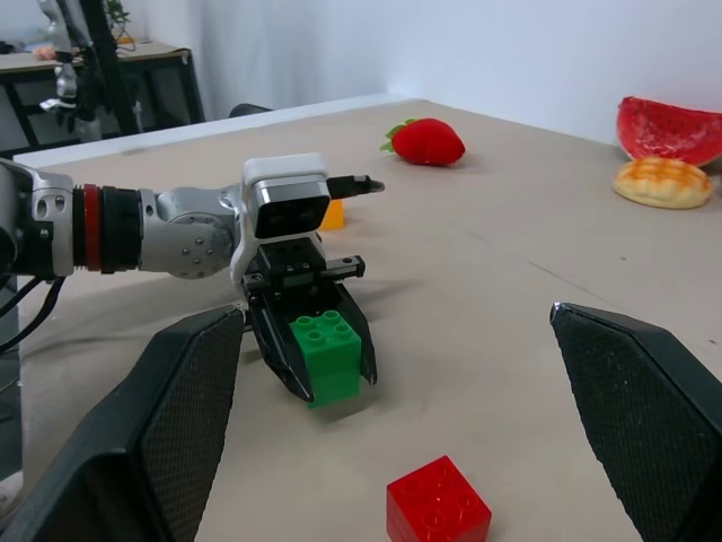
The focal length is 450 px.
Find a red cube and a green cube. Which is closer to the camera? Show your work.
Red cube: pixel (432, 503), depth ≈ 17.2 cm
Green cube: pixel (329, 343), depth ≈ 23.3 cm
Comparison: 17.2 < 23.3
Closer: red cube
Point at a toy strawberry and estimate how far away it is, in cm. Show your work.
Position in the image: (424, 141)
Edges: (387, 142), (461, 142)
Apparent span = 461 - 387 = 74 px
True span ≈ 9.9 cm
Distance = focal length * true span / apparent span = 450 * 9.9 / 74 = 60.2 cm
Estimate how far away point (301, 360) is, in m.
0.23
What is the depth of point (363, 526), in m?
0.20
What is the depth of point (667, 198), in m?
0.48
